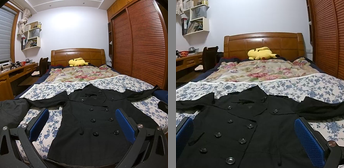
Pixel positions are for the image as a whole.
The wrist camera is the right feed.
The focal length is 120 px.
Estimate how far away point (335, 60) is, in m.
0.950
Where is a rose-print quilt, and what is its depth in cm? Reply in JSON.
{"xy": [264, 70], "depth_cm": 139.2}
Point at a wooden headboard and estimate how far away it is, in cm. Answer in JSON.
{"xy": [264, 41], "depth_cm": 191.4}
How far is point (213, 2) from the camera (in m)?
1.910
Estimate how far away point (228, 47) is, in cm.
207.0
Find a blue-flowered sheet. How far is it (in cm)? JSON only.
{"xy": [313, 87], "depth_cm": 68.3}
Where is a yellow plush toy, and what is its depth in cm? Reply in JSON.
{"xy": [261, 53], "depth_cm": 179.5}
